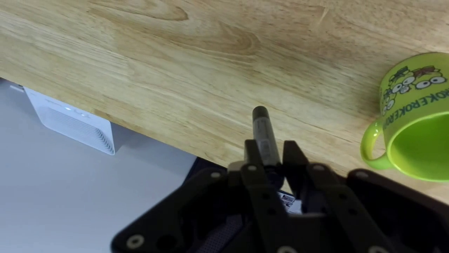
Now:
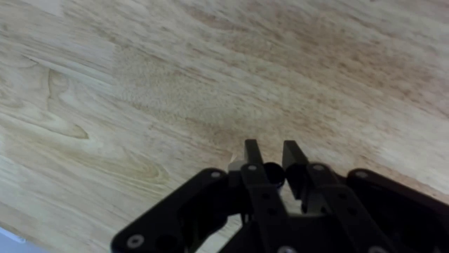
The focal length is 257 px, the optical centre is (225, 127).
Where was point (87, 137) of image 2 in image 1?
[186, 17]
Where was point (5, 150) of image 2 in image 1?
[115, 46]
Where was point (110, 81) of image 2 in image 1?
out of view
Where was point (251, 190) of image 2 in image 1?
on the gripper
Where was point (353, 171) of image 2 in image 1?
on the gripper
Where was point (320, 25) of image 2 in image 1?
out of view
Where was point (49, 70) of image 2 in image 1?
out of view
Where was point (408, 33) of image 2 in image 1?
out of view
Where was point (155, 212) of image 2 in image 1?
on the gripper
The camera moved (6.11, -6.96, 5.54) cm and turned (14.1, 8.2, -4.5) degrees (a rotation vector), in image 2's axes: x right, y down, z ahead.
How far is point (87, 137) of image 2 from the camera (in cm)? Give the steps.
In image 1: (186, 17)
Lens distortion: small
Without the rotation = (186, 17) rotated by (-14.1, -8.2, 4.5) degrees = (157, 80)
Disparity in x = 157 - 87 = 70 px
Pixels from centre = 157 - 225 = -68 px
Depth = (focal length * move right - pixels from centre * move ahead) / disparity = (257 * 6.11 - (-68) * 5.54) / 70 = (1570.27 - (-376.72)) / 70 = 1946.99 / 70 = 27.8 cm
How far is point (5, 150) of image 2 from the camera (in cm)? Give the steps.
In image 1: (115, 46)
Lens distortion: small
Without the rotation = (115, 46) rotated by (-14.1, -8.2, 4.5) degrees = (80, 99)
Disparity in x = 80 - 5 = 75 px
Pixels from centre = 80 - 225 = -145 px
Depth = (focal length * move right - pixels from centre * move ahead) / disparity = (257 * 6.11 - (-145) * 5.54) / 75 = (1570.27 - (-803.3)) / 75 = 2373.57 / 75 = 31.6 cm
